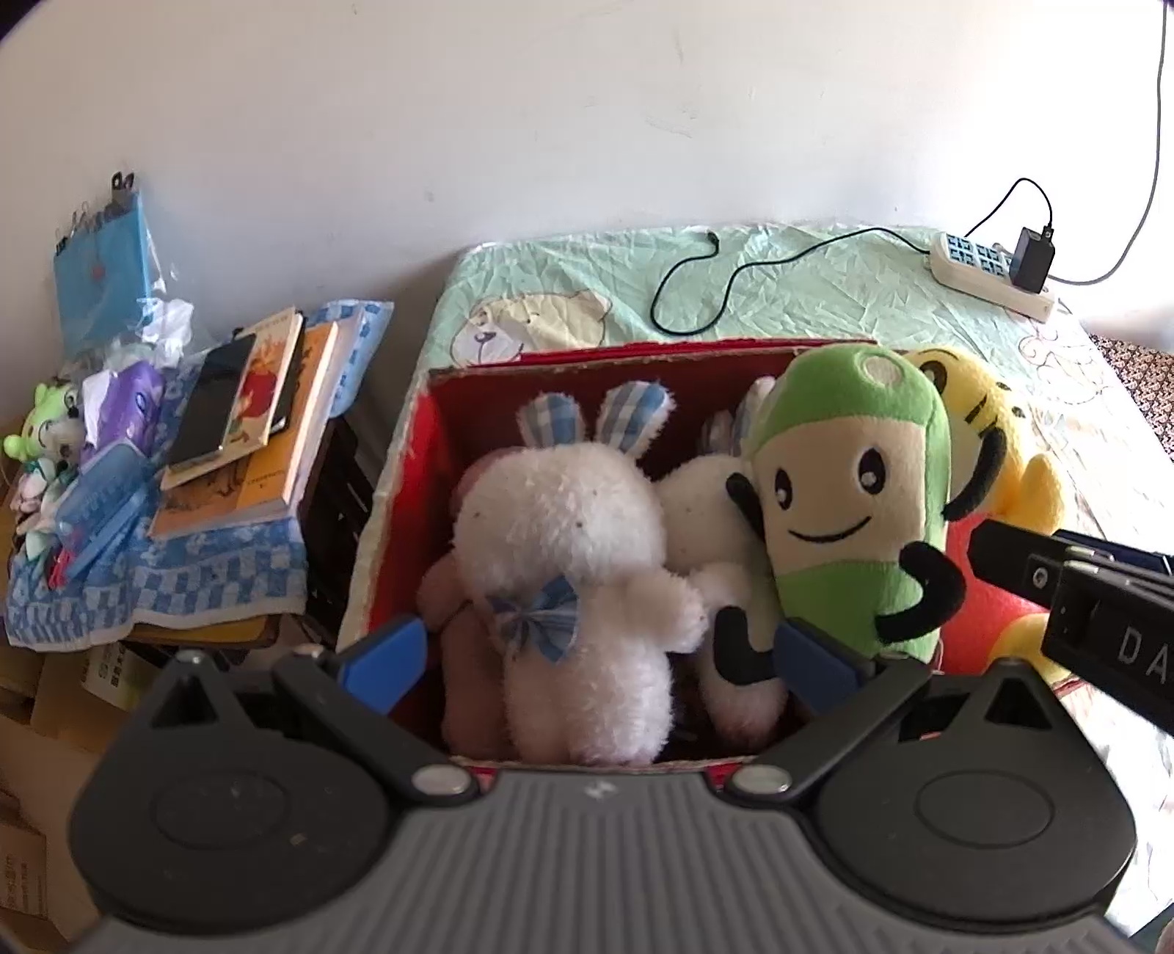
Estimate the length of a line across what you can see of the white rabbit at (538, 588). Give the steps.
True size: about 7.3 cm
Endpoints: (471, 599), (663, 568)
Apparent size = sqrt((663 - 471)^2 + (599 - 568)^2) = 194 px
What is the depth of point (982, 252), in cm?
52.3
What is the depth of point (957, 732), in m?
0.063
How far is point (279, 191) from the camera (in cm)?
52.3
